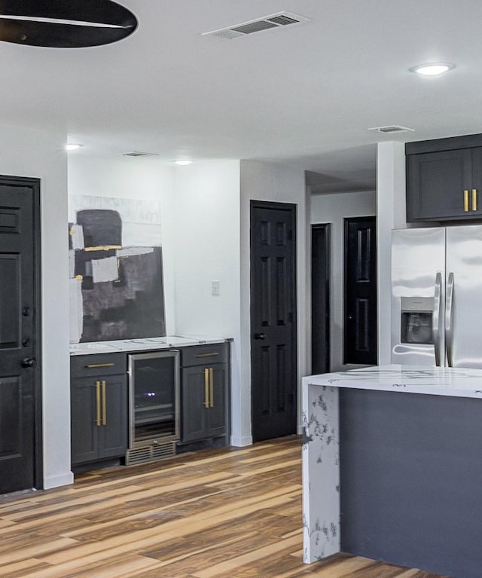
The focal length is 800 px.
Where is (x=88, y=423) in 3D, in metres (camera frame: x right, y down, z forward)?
(-1.11, 0.98, 5.86)

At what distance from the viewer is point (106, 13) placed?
9.80 ft

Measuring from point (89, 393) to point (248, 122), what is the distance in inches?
89.9

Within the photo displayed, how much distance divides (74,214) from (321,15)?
12.5 feet

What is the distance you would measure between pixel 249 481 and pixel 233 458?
79 centimetres

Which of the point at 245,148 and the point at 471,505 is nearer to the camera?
the point at 471,505

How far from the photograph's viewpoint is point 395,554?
12.4ft

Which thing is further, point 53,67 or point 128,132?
point 128,132

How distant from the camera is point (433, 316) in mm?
5523

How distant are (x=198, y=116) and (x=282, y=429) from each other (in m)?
3.31

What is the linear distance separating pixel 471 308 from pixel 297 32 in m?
2.78

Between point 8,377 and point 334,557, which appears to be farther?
point 8,377

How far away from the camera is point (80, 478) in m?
5.73

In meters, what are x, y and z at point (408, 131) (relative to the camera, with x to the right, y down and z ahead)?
(1.15, -1.08, 5.50)

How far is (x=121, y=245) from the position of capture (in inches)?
267

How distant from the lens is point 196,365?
21.9 feet

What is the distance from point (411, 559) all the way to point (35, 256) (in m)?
3.11

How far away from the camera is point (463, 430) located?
3.56 m

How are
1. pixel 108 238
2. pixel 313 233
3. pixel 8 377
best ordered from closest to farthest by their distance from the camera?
pixel 8 377 → pixel 108 238 → pixel 313 233

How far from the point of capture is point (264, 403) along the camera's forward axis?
23.1 feet

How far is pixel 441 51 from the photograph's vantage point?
140 inches

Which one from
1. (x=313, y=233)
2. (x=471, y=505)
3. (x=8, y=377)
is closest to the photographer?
(x=471, y=505)

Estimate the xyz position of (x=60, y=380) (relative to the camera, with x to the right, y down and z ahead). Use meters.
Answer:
(-1.24, 0.63, 5.52)
